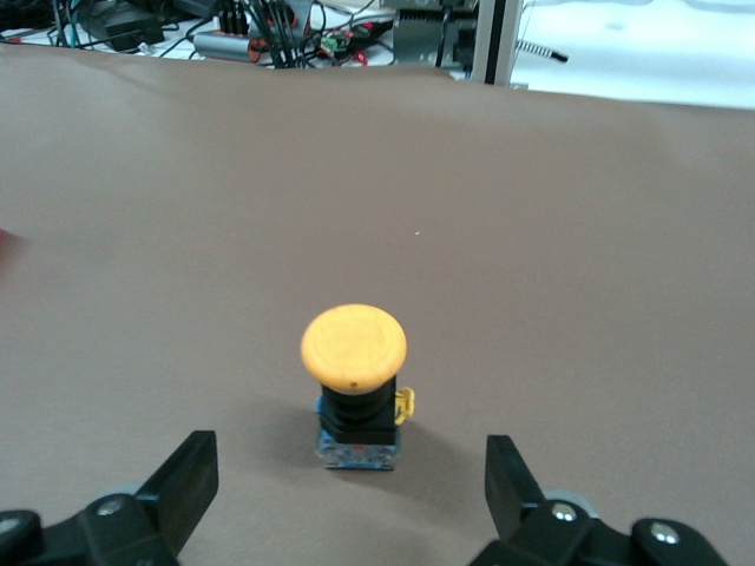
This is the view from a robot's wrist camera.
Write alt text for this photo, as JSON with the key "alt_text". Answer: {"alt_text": "A yellow mushroom-style push button standing on a brown surface between two black gripper fingers, with cables and electronics behind."}
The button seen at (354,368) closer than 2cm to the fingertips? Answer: no
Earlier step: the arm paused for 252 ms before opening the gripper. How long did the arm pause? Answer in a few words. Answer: 252 ms
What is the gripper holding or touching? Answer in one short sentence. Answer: The gripper isn't holding or touching anything.
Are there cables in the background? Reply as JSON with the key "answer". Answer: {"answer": "yes"}
